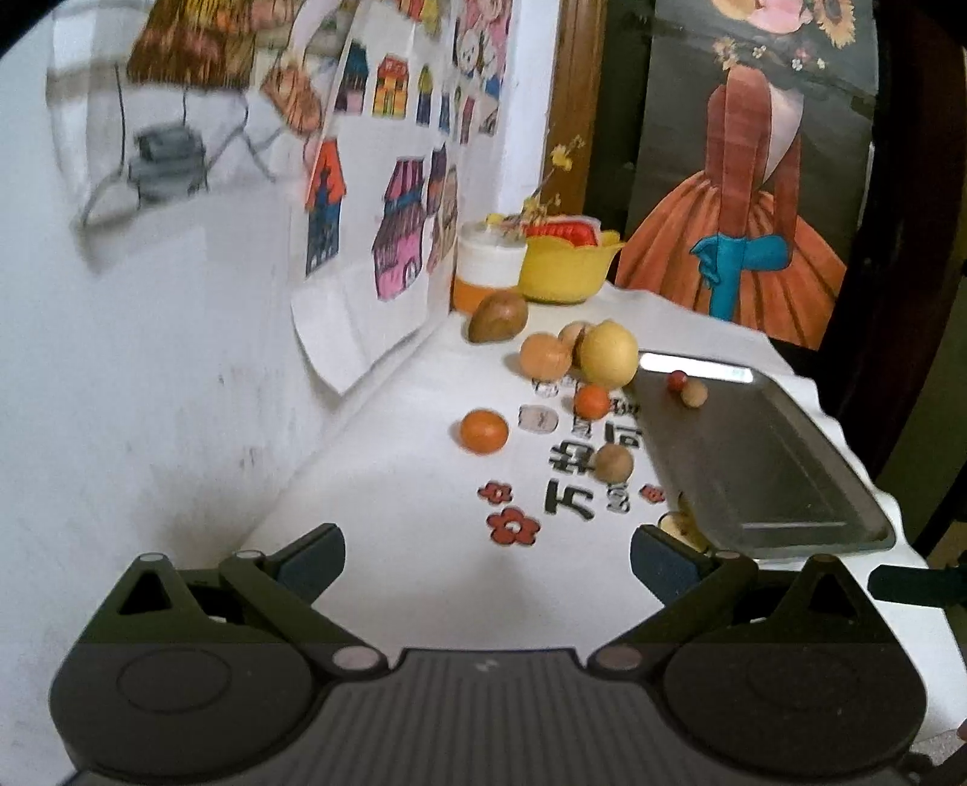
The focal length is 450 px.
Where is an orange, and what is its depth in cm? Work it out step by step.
Position in the image: (485, 432)
Edge pixels: (460, 431), (508, 431)
Span in the image = 508 - 460 = 48 px
Real span ~ 3.3 cm
Distance from the camera = focal length * real span / span in the image = 450 * 3.3 / 48 = 30.9 cm
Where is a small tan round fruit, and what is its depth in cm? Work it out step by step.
Position in the image: (612, 462)
Edge pixels: (612, 444), (614, 483)
Span in the image = sqrt((614 - 612)**2 + (483 - 444)**2) = 39 px
Real span ~ 2.6 cm
Distance from the camera = focal length * real span / span in the image = 450 * 2.6 / 39 = 30.0 cm
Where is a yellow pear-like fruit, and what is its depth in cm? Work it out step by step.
Position in the image: (609, 347)
Edge pixels: (581, 343), (637, 366)
Span in the image = sqrt((637 - 581)**2 + (366 - 343)**2) = 61 px
Real span ~ 5.6 cm
Distance from the camera = focal length * real span / span in the image = 450 * 5.6 / 61 = 41.3 cm
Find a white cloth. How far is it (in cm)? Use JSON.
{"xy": [424, 580], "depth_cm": 21.5}
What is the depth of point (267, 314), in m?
0.21
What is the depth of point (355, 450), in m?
0.29
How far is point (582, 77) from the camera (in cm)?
56.9
